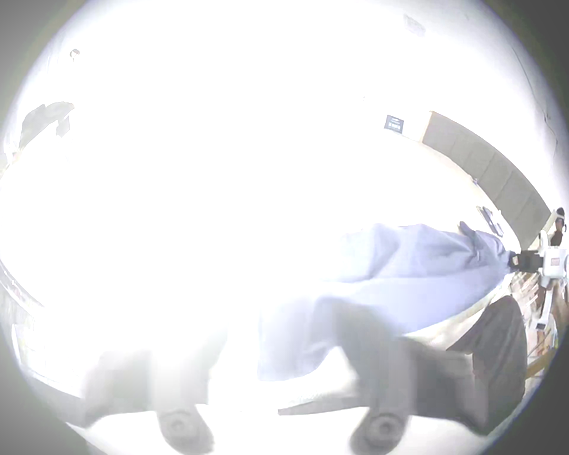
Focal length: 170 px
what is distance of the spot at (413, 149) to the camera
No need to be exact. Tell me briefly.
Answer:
Approximately 663 millimeters.
